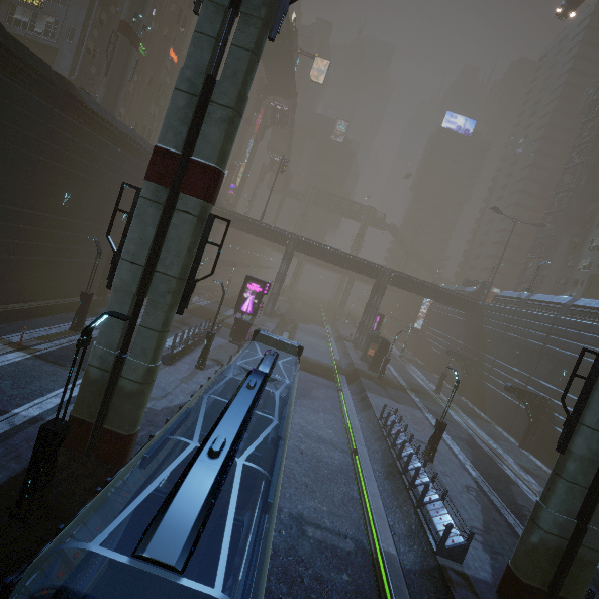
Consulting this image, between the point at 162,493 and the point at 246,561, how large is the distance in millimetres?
3195

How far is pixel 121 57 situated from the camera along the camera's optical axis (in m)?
26.7

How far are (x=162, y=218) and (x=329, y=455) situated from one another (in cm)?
1517

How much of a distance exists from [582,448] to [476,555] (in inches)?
248

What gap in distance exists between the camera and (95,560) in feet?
19.4

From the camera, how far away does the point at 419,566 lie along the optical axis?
39.7 ft

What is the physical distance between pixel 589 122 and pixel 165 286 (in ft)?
244

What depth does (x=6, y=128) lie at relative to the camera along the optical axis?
1610 centimetres

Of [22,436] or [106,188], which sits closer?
[22,436]

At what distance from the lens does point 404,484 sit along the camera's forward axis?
16.1 metres

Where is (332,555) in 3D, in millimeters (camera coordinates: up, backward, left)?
(-9165, -11836, -1204)

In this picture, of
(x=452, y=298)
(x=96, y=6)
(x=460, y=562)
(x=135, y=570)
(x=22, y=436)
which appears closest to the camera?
(x=135, y=570)

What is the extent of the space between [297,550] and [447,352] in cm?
3334

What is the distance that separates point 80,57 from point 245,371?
33.8 m

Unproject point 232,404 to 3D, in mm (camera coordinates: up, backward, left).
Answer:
(-2127, -6649, 1354)

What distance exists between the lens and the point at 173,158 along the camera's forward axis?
9.78 m

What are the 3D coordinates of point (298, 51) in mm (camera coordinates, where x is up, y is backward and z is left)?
(39533, -50381, 144)

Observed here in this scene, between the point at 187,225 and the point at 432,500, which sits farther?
the point at 432,500

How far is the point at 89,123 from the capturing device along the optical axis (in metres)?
21.6

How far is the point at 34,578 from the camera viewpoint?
6561 millimetres

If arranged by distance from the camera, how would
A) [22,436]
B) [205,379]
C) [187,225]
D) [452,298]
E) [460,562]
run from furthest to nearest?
[452,298]
[205,379]
[460,562]
[22,436]
[187,225]

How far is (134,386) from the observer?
34.4 ft

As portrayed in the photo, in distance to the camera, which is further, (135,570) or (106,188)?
(106,188)
